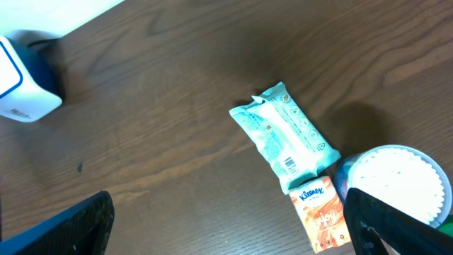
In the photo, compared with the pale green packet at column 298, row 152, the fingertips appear lower.
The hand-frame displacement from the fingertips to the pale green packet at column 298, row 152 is 9.3 centimeters right, 8.0 centimeters down and 18.0 centimeters forward.
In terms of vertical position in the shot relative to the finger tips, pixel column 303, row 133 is further up.
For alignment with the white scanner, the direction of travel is left.
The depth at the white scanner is 37.8 centimeters.
